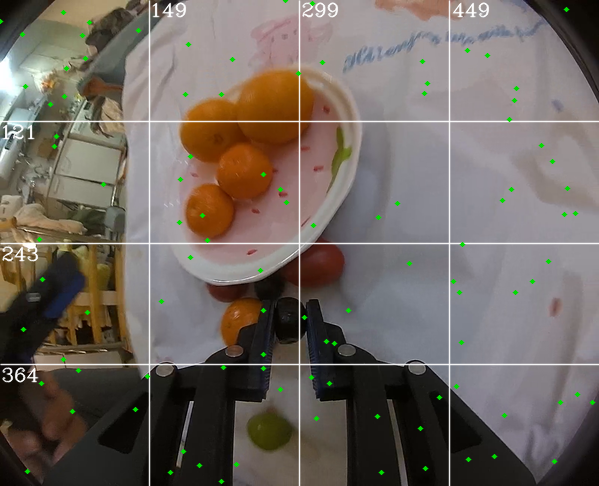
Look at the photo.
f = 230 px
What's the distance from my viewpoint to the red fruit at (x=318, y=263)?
131 millimeters
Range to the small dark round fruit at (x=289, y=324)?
106 millimeters
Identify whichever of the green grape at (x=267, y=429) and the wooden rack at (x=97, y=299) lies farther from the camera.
The wooden rack
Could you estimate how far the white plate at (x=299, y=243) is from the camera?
132 millimeters
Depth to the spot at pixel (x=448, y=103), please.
98 millimeters
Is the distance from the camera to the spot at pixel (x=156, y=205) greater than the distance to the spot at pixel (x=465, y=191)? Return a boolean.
True
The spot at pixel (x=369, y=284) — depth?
126 millimeters
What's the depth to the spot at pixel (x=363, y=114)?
134 millimeters
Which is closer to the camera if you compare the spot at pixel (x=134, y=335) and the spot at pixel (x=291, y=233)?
The spot at pixel (x=291, y=233)
